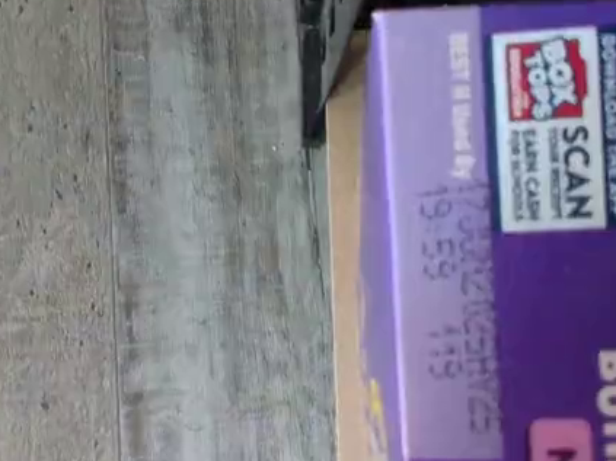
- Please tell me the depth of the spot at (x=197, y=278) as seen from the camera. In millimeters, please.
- 379 millimeters
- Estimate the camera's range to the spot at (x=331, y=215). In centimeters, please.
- 31.5 centimeters
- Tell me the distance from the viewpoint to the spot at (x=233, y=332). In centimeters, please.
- 37.9 centimeters
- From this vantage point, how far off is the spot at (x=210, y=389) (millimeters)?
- 377 millimeters
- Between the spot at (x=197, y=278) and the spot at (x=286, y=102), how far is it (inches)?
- 3.4 inches
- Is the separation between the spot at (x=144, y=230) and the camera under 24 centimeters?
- no
